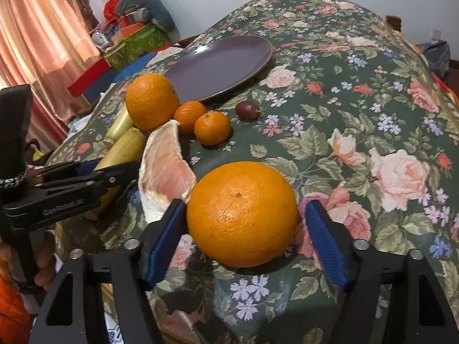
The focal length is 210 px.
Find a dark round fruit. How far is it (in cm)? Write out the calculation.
Position in the image: (248, 110)
Edge pixels: (236, 114), (259, 108)
Apparent size = sqrt((259 - 236)^2 + (114 - 108)^2) = 24 px
Physical size ≈ 2.3 cm
Distance from the camera = focal length * physical size / apparent size = 210 * 2.3 / 24 = 20.1 cm
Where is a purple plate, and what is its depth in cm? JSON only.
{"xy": [218, 65], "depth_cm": 31.3}
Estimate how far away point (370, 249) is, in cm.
6.5
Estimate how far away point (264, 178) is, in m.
0.10
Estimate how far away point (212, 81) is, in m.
0.28
